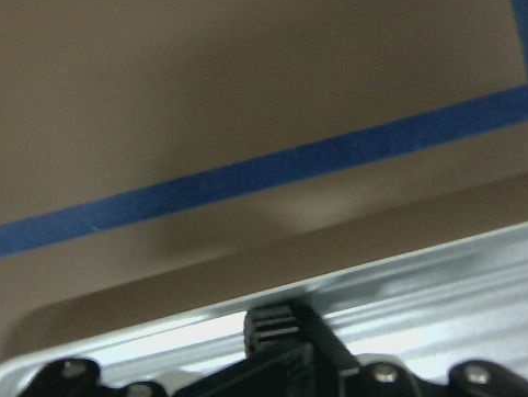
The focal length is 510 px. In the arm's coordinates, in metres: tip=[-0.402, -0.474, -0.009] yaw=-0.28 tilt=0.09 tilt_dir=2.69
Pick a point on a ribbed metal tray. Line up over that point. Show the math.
Ribbed metal tray: pixel (517, 296)
Going straight down, the gripper lands at: (300, 334)
Offset right in the image ≈ 0.062 m
Offset up in the image ≈ 0.018 m
Image right, in the arm's axes = (cos(yaw), sin(yaw)) = (cos(-0.28), sin(-0.28)) = (0.961, -0.276)
Image up, in the arm's axes = (-sin(yaw), cos(yaw)) = (0.276, 0.961)
Move = offset right * image right + offset up * image up = 0.062 * (0.961, -0.276) + 0.018 * (0.276, 0.961) = (0.065, 0.000) m
Target = tip + move = (-0.402, -0.474) + (0.065, 0.000) = (-0.337, -0.474) m
Length of the move = sqrt(0.065^2 + 0.000^2) = 0.065 m
Already lined up (within 0.02 m)? 0.065 >= 0.02, so no
